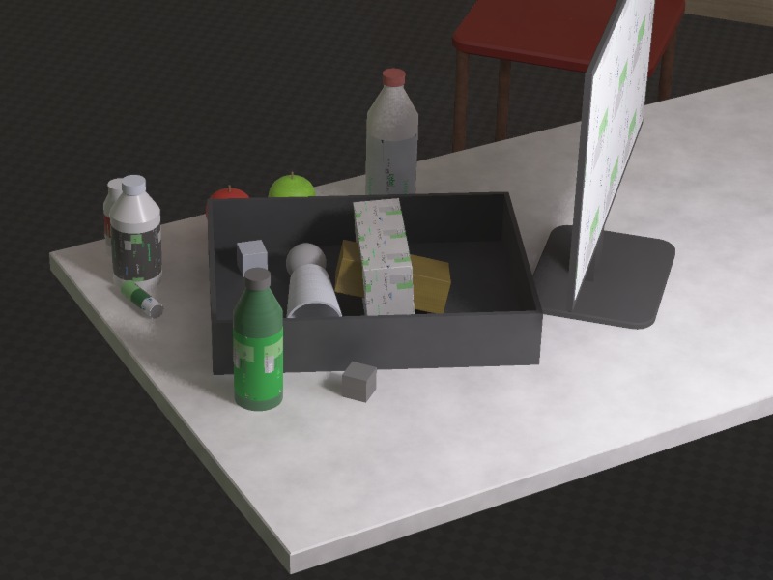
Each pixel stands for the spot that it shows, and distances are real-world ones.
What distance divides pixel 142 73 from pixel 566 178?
8.326 feet

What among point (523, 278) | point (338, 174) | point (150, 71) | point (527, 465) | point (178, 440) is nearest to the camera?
point (527, 465)

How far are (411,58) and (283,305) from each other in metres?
2.847

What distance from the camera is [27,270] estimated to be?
4.518 m

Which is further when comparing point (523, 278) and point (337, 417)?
point (523, 278)

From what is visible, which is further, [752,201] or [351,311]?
[752,201]

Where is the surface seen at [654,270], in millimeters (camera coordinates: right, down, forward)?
(352, -26, 2757)

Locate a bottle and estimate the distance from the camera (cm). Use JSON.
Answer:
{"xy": [391, 139], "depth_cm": 280.2}

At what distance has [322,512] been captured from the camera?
232.2 centimetres

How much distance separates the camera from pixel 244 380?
246.3cm

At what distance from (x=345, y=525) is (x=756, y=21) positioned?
12.011 ft

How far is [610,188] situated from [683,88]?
108.27 inches

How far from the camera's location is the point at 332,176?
490.2cm

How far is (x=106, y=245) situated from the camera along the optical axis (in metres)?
2.770

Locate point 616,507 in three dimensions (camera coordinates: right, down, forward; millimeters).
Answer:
(425, 400, 3867)

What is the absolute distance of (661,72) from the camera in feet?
15.727

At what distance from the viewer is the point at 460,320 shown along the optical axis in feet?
8.315

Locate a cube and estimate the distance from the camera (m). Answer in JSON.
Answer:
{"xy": [251, 255], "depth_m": 2.717}

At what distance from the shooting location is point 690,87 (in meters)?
5.342
